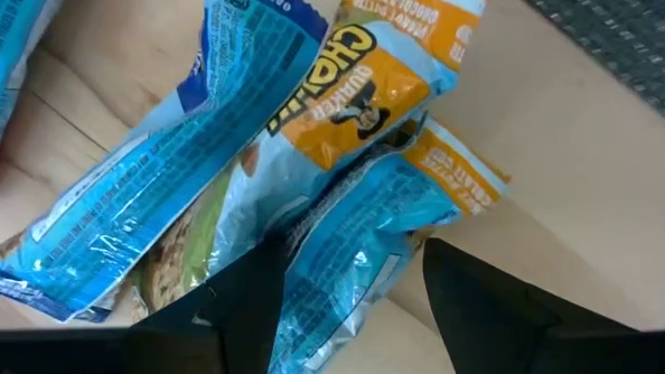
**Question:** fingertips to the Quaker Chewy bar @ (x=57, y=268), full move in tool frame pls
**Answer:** 8.6 centimetres to the left, 0.1 centimetres down and 0.8 centimetres back to reach the Quaker Chewy bar @ (x=57, y=268).

